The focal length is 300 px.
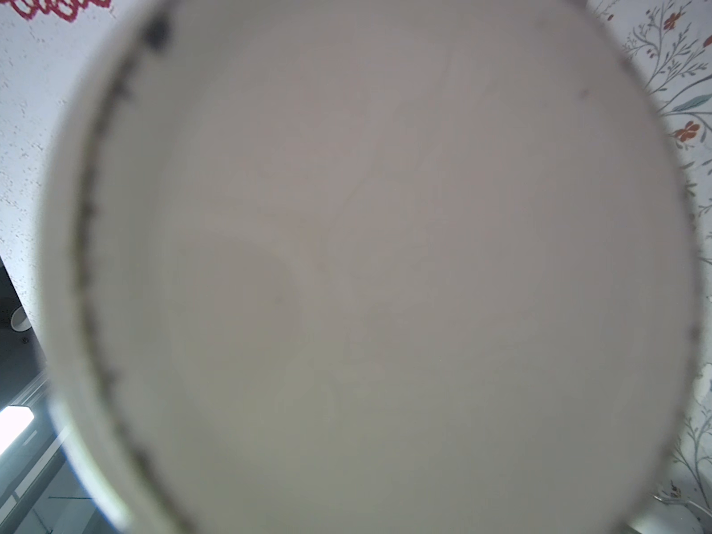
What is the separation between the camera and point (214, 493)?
107 mm

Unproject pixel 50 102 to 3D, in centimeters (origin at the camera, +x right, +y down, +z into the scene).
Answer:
(-48.4, -24.4, 43.9)

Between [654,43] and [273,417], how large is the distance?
458 millimetres

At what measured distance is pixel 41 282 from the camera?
0.13 meters

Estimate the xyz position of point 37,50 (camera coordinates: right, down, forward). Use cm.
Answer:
(-47.4, -30.2, 41.0)

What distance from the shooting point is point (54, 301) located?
0.407ft

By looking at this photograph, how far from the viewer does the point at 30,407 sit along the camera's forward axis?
1.903 ft

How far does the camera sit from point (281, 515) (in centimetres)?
10.5

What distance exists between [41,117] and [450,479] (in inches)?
27.68

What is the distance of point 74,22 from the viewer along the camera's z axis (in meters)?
0.40

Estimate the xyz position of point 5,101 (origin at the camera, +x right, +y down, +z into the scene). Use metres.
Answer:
(-0.552, -0.244, 0.433)

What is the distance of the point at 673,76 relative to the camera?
289 millimetres

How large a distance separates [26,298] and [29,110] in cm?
37.2

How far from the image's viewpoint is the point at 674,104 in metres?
0.29

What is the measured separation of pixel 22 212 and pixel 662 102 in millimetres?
925

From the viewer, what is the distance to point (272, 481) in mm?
74
